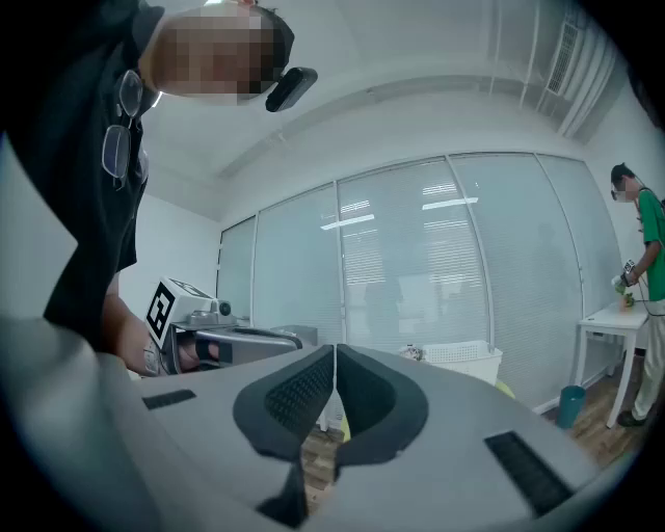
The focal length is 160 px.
Query: please estimate depth for the spot at pixel [254, 302]
Result: 1.59 metres
Query: Give me the range from the camera to the spot at pixel [231, 220].
Result: 2.05 metres
Query: the depth at the spot at pixel [322, 155]?
Result: 1.57 metres
Query: From the camera's point of view, which is nearer: the spot at pixel [401, 334] or the spot at pixel [391, 198]?
Result: the spot at pixel [401, 334]
Query: If I'm looking through this camera, how far away is the spot at pixel [337, 165]?
Result: 1.46 metres
Query: Estimate the distance between the camera and the spot at pixel [309, 152].
Result: 1.66 metres
Query: The spot at pixel [309, 152] to the spot at pixel [254, 302], how far?
Result: 1.89 metres
